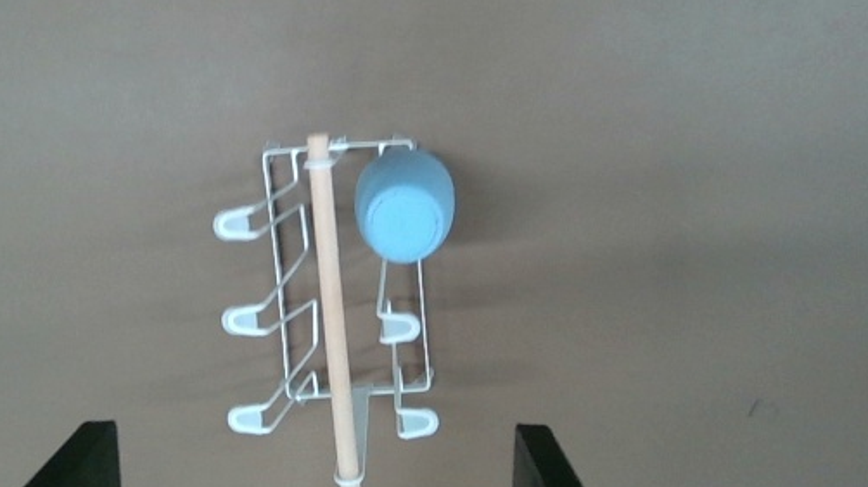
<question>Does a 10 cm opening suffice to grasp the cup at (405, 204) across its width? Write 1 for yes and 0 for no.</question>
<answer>1</answer>
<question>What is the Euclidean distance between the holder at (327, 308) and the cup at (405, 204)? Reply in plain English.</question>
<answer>It comes to 8.4 cm.</answer>
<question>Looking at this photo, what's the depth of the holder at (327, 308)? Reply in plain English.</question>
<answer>The holder at (327, 308) sits about 43.7 cm away.</answer>
